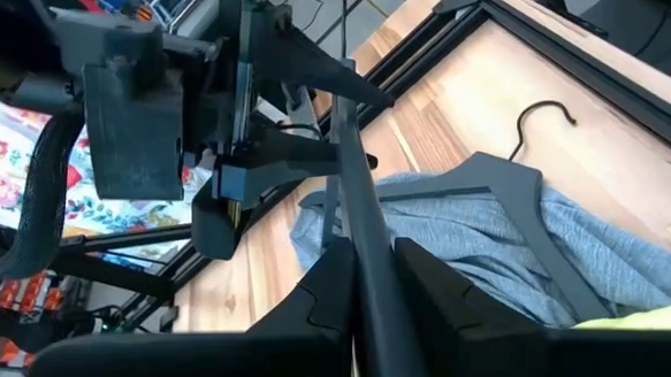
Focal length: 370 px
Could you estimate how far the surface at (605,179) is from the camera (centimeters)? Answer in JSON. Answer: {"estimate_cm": 30.9}
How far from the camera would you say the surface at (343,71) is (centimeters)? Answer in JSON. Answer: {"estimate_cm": 19.0}
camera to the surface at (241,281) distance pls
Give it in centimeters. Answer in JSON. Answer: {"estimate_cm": 59.8}
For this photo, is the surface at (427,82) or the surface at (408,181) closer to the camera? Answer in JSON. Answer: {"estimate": "surface at (408,181)"}
